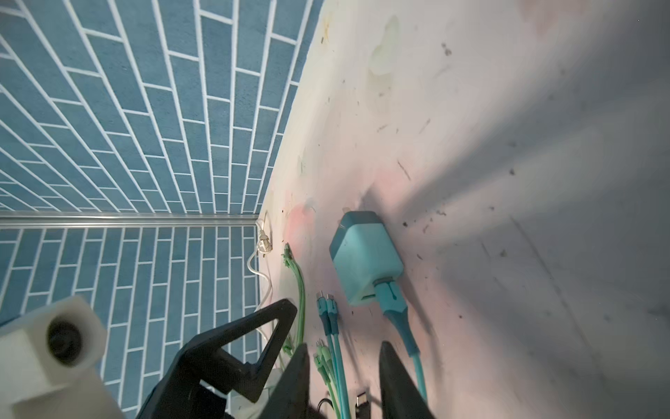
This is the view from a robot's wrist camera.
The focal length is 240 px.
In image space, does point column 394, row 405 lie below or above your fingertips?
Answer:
Below
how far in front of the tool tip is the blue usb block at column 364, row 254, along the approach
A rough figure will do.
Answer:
0.05 meters
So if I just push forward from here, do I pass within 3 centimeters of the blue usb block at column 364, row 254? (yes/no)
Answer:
Yes
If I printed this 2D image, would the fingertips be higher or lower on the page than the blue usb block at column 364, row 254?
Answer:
Lower
